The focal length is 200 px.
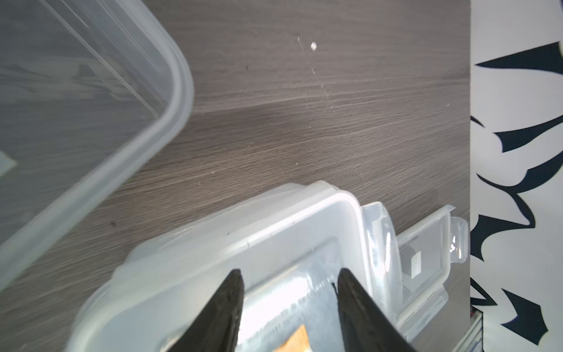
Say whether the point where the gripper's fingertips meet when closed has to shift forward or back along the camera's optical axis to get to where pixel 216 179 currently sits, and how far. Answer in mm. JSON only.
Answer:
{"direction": "forward", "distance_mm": 80}

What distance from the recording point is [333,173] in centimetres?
24.0

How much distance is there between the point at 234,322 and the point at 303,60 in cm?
21.5

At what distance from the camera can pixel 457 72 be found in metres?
0.38

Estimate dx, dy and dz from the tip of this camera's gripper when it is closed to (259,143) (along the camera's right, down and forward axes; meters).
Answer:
(-0.027, -0.074, 0.097)

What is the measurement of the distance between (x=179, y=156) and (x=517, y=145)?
0.61m

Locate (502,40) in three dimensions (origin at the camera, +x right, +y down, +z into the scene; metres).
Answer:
(0.428, -0.239, 0.387)

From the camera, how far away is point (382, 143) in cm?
28.0

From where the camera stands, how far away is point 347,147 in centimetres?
24.8

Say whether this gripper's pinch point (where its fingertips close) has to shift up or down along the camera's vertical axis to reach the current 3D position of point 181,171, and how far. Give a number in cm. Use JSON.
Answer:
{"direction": "up", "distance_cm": 4.9}

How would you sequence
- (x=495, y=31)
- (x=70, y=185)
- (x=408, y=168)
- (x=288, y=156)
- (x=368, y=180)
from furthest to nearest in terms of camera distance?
(x=495, y=31), (x=408, y=168), (x=368, y=180), (x=288, y=156), (x=70, y=185)

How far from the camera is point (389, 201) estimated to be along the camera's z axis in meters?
0.30

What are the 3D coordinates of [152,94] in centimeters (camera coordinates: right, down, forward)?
(-10.2, -5.3, 14.8)

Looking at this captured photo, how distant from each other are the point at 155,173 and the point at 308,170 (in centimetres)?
14.5

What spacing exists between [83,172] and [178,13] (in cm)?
12.9

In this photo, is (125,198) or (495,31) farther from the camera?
(495,31)

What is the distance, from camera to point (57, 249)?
130 millimetres

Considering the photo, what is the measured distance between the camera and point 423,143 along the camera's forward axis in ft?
1.09

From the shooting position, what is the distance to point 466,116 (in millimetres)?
404

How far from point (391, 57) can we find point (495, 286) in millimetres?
591

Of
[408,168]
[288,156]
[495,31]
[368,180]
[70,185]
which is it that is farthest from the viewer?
[495,31]

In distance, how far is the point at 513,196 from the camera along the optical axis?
420 mm

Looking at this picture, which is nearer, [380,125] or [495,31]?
[380,125]

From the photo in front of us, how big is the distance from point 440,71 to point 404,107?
121 millimetres

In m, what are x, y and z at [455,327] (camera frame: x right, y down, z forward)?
(0.386, 0.338, 0.448)

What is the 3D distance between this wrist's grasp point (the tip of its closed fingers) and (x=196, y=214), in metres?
0.11

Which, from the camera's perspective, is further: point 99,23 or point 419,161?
point 419,161
